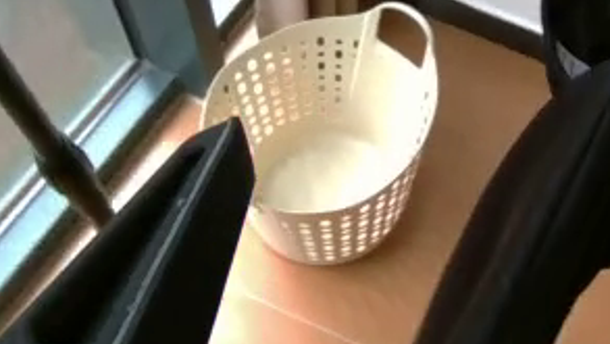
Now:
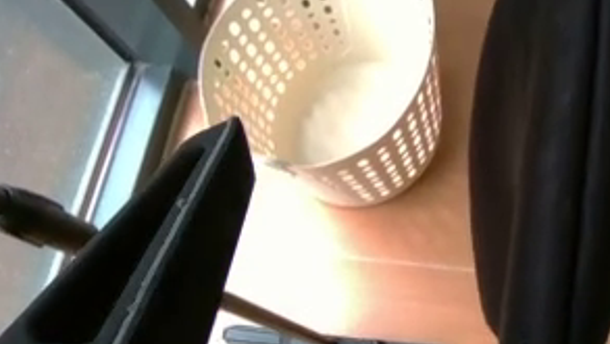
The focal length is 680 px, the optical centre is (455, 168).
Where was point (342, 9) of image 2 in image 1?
[351, 82]
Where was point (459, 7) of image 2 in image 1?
[451, 119]
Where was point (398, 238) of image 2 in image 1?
[326, 305]
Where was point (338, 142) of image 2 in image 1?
[304, 198]
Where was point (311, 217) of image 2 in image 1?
[251, 257]
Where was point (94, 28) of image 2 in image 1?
[121, 17]
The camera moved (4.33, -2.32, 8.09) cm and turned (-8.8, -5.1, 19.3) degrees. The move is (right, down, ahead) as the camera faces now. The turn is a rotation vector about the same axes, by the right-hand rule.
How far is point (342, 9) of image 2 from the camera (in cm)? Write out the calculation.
In image 1: (351, 82)
Lens distortion: small
Corrected for the turn = (351, 82) rotated by (8.8, 5.1, -19.3) degrees = (369, 7)
Shift in x = 369 - 342 = 27 px
Pixels from centre = 369 - 455 = -86 px
Depth = (focal length · move right - pixels from centre · move ahead) / shift = (680 · 4.33 - (-86) · 8.09) / 27 = (2944.4 - (-695.74)) / 27 = 3640.14 / 27 = 134.8 cm
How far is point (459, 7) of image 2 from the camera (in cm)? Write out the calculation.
In image 1: (451, 119)
Lens distortion: small
Corrected for the turn = (451, 119) rotated by (8.8, 5.1, -19.3) degrees = (477, 8)
Shift in x = 477 - 459 = 18 px
Pixels from centre = 477 - 455 = 22 px
Depth = (focal length · move right - pixels from centre · move ahead) / shift = (680 · 4.33 - 22 · 8.09) / 18 = (2944.4 - 177.98) / 18 = 2766.42 / 18 = 153.7 cm
